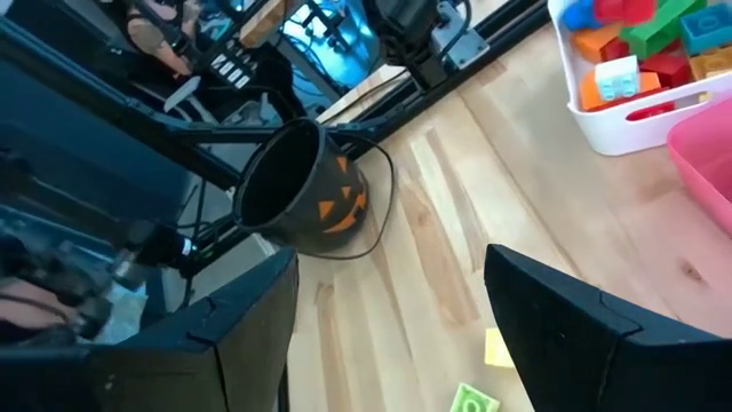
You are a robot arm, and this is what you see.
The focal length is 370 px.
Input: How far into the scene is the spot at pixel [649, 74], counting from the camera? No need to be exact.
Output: 351 millimetres
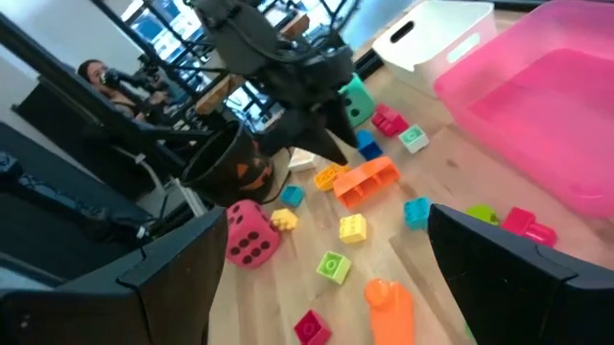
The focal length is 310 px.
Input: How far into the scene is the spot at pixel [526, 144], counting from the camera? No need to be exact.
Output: 368 millimetres
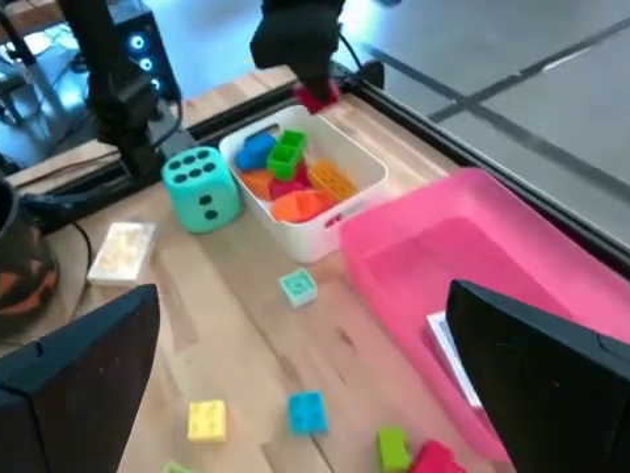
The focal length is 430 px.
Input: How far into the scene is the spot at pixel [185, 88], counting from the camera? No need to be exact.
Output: 2497 millimetres
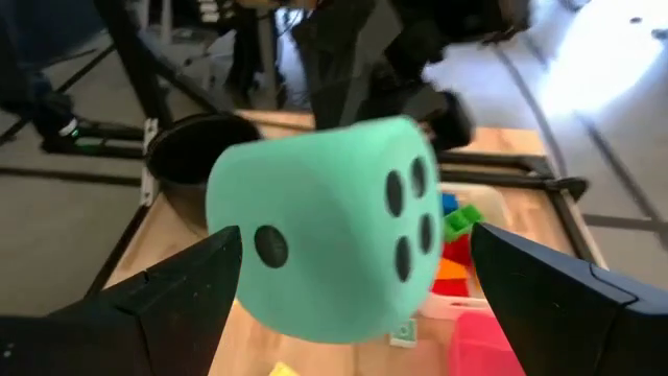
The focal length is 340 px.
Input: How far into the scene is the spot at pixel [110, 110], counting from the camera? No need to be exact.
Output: 2306 millimetres
